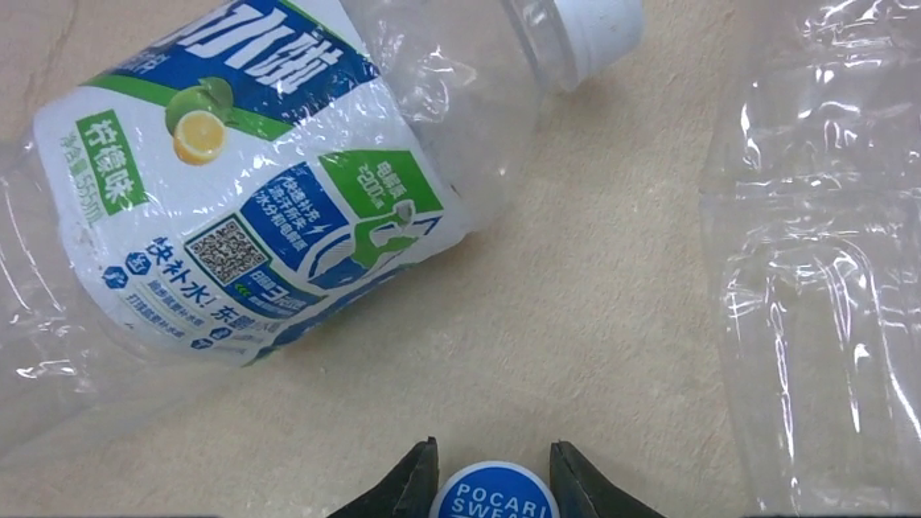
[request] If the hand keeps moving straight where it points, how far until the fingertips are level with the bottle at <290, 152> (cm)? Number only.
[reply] 1.7
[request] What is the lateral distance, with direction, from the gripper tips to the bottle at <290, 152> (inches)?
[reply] 1.5 to the left
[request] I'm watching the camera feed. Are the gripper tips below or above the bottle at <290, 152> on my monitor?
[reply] below
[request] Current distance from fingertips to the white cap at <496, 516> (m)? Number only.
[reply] 0.038
